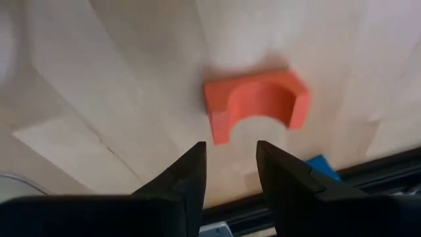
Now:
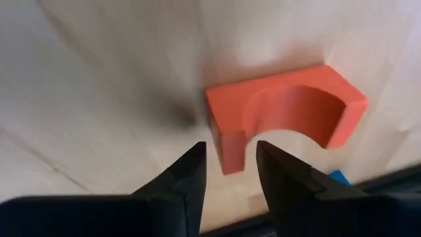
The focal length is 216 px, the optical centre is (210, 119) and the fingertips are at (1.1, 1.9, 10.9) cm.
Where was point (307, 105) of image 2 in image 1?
[276, 95]
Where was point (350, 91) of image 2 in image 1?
[300, 87]
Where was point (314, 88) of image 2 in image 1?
[278, 85]
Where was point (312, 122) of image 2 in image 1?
[278, 109]
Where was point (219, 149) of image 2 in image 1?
[211, 127]
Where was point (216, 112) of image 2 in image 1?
[210, 100]
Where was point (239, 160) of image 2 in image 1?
[226, 135]
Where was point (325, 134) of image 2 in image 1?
[286, 118]
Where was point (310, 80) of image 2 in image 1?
[275, 79]
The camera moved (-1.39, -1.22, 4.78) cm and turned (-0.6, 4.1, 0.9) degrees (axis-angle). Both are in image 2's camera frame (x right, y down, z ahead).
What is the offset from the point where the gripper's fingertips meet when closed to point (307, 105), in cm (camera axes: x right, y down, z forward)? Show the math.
Match in image 1: (276, 95)
Lens distortion: small
With the camera's turn undone = (276, 95) rotated by (0.6, -4.1, -0.9) degrees = (259, 92)
Parallax in x = 259 - 307 = -48 px
Pixels from centre = 259 - 210 = 49 px
Depth = (focal length * move right - pixels from centre * move ahead) / parallax = (216 * (-1.39) - 49 * 4.78) / (-48) = (-300.24 - 234.22) / (-48) = -534.46 / (-48) = 11.1 cm
Right of the camera = (x - centre x) * depth / focal length = (307 - 210) * 11.1 / 216 = 5.0 cm
Down from the camera = (y - centre y) * depth / focal length = (105 - 119) * 11.1 / 216 = -0.7 cm
Offset = (right, down, depth) - fingertips = (5.0, -0.7, 11.1) - (1.1, 1.9, 10.9) = (3.9, -2.6, 0.2) cm
Between the fingers? no
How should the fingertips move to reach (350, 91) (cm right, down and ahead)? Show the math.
Match in image 1: (300, 87)
Lens distortion: small
With the camera's turn undone = (300, 87) rotated by (0.6, -4.1, -0.9) degrees = (282, 84)
Parallax in x = 282 - 350 = -68 px
Pixels from centre = 282 - 210 = 72 px
Depth = (focal length * move right - pixels from centre * move ahead) / parallax = (216 * (-1.39) - 72 * 4.78) / (-68) = (-300.24 - 344.16) / (-68) = -644.4 / (-68) = 9.5 cm
Right of the camera = (x - centre x) * depth / focal length = (350 - 210) * 9.5 / 216 = 6.2 cm
Down from the camera = (y - centre y) * depth / focal length = (91 - 119) * 9.5 / 216 = -1.2 cm
Offset = (right, down, depth) - fingertips = (6.2, -1.2, 9.5) - (1.1, 1.9, 10.9) = (5.1, -3.1, -1.4) cm
Between the fingers? no
